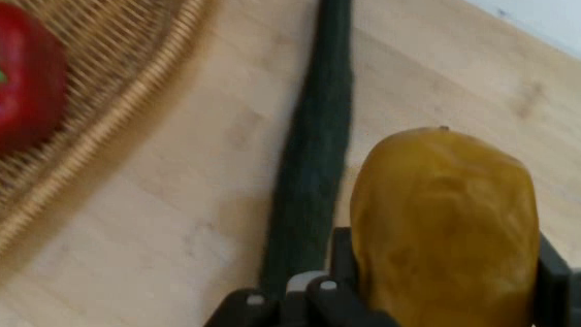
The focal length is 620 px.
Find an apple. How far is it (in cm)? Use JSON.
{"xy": [20, 74], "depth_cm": 31.1}
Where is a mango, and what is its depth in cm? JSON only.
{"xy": [448, 234], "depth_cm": 14.8}
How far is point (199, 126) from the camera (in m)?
0.373
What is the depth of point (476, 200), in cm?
14.8
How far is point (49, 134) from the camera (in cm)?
35.2
